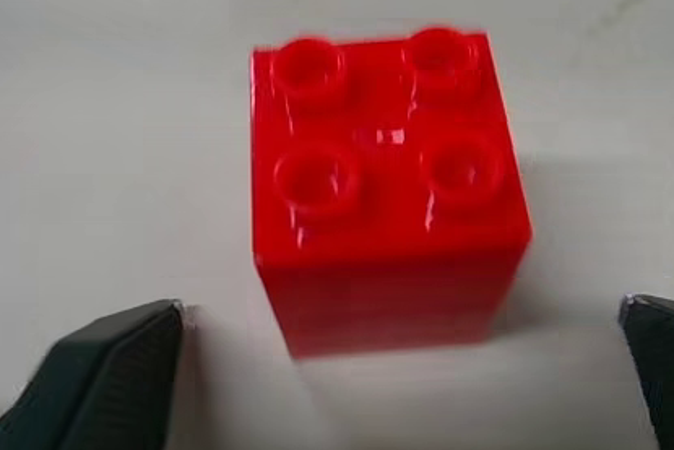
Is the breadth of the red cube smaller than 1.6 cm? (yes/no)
no
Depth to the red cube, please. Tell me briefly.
Depth: 7.6 cm.
